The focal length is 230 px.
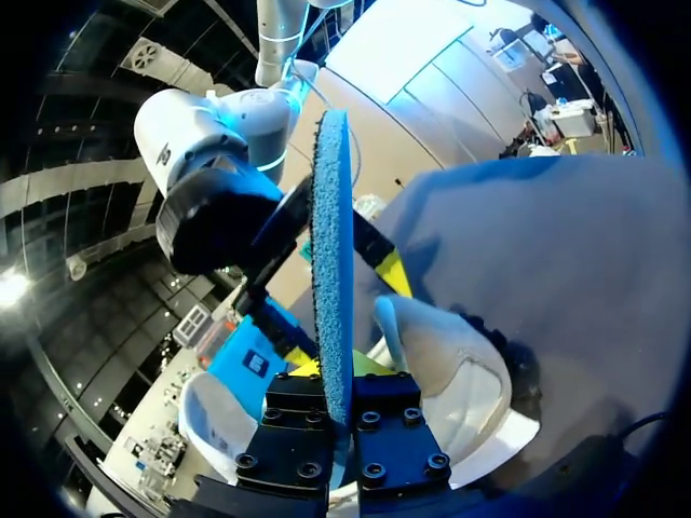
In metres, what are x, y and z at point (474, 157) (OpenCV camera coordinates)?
(1.261, -1.036, 1.768)

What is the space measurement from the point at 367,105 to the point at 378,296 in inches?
74.11

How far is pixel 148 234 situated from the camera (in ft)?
15.774

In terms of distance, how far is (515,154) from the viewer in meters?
1.601

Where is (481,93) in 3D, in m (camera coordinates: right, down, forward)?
(1.363, -1.701, 1.475)

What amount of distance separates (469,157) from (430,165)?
0.437m

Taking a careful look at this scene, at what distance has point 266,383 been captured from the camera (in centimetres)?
40.0

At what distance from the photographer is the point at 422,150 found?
1.774 meters

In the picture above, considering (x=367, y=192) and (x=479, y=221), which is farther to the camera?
(x=367, y=192)

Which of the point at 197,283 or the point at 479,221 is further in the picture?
the point at 197,283

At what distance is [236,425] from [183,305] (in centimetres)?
763.6

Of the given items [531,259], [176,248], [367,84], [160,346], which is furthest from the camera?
[160,346]

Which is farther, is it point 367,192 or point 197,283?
point 197,283

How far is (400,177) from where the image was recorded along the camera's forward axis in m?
1.887

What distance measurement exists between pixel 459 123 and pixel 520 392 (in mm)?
2297

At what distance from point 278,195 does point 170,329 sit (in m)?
7.795

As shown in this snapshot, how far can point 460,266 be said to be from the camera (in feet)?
0.852

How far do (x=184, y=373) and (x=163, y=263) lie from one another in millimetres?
3836

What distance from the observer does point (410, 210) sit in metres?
0.579

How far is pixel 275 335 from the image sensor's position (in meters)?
0.174

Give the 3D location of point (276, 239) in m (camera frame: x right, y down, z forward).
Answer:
(-0.049, -0.018, 0.160)

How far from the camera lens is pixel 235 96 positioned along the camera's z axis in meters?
0.216

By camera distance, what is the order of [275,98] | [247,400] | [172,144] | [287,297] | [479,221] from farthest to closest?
[287,297], [247,400], [479,221], [275,98], [172,144]
